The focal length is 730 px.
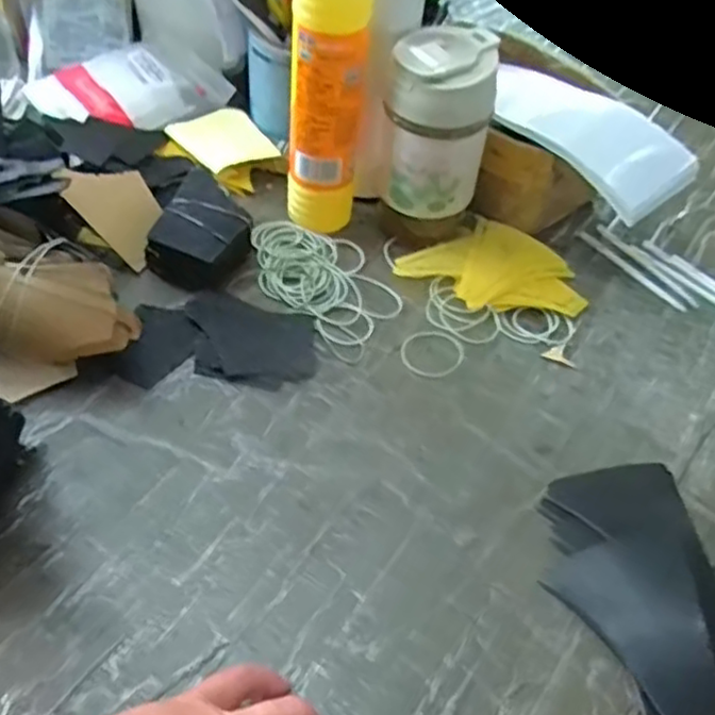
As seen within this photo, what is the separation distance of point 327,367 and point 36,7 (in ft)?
1.54

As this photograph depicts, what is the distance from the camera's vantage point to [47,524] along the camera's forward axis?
0.42 metres

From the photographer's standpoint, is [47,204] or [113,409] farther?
[47,204]

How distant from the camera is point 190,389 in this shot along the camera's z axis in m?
0.50

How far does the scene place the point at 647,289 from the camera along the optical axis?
59.2 centimetres

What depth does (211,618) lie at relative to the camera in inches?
15.58

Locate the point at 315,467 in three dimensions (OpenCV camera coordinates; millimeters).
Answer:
(-27, 70, 461)

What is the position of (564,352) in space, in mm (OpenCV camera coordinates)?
(154, -4, 541)

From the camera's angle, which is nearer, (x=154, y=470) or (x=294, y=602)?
(x=294, y=602)

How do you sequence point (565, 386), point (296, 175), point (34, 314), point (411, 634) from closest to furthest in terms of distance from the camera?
point (411, 634), point (34, 314), point (565, 386), point (296, 175)

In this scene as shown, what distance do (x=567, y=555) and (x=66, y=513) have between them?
297mm

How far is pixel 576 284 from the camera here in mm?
591

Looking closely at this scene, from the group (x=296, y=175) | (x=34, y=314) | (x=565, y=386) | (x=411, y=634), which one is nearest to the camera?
(x=411, y=634)

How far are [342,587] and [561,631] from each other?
12.5cm

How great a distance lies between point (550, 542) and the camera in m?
0.43

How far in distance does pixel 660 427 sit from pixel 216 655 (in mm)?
326

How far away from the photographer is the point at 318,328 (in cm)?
53.9

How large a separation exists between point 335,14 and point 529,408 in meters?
0.29

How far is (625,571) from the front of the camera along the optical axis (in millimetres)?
420

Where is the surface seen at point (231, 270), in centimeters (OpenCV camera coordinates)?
(-9.8, -6.7, 56.3)

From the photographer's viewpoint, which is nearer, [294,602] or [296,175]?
[294,602]

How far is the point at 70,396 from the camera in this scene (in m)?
0.48

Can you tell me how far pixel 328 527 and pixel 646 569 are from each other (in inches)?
7.33
